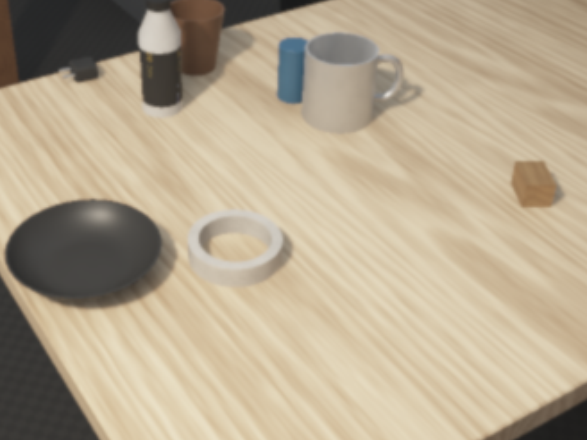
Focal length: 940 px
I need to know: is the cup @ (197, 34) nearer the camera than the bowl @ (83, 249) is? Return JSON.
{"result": false}
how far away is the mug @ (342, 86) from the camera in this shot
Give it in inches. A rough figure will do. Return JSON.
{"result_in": 45}
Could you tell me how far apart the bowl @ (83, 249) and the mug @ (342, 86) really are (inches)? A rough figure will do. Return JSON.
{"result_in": 15}
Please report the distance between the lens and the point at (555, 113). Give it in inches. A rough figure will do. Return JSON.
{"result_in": 49}
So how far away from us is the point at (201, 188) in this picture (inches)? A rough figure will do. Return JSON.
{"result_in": 42}
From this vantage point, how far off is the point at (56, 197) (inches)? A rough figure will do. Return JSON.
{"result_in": 41}
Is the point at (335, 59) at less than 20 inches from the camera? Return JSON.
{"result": false}
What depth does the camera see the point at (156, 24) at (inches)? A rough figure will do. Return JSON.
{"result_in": 44}
